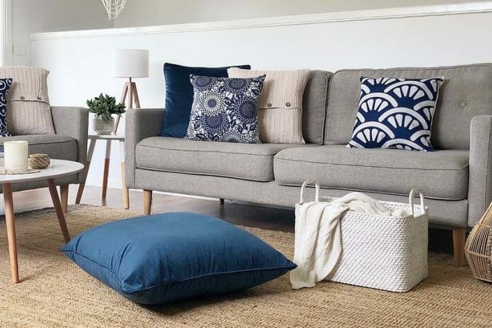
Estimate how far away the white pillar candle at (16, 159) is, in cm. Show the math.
Edge pixels: (16, 140), (16, 173)
Physical size ≈ 13.2 cm
Apparent size = 173 - 140 = 33 px
Focal length ≈ 670 px
Depth = focal length * physical size / apparent size = 670 * 13.2 / 33 = 268.0 cm
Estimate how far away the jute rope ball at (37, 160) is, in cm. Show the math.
Edge pixels: (28, 161), (50, 161)
Physical size ≈ 9.4 cm
Apparent size = 50 - 28 = 22 px
Depth = focal length * physical size / apparent size = 670 * 9.4 / 22 = 286.3 cm
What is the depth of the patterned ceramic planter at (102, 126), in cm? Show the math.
Edge pixels: (92, 124), (114, 124)
Physical size ≈ 14.7 cm
Apparent size = 114 - 92 = 22 px
Depth = focal length * physical size / apparent size = 670 * 14.7 / 22 = 447.7 cm
